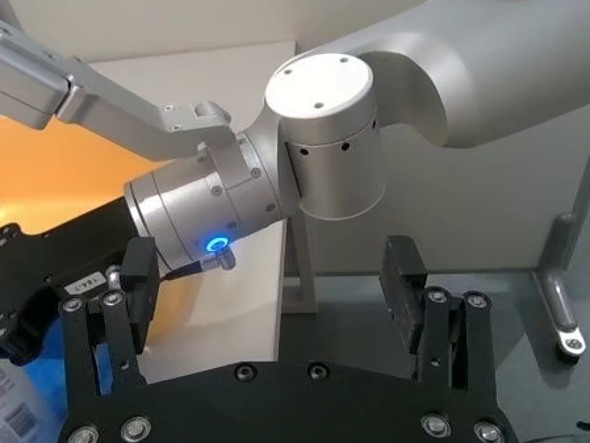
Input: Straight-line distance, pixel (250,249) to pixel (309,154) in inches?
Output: 10.9
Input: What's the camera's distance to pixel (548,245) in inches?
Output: 44.3
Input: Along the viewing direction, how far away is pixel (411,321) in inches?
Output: 6.2
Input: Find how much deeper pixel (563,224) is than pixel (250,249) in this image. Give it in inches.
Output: 21.7
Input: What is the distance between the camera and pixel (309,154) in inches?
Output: 10.3
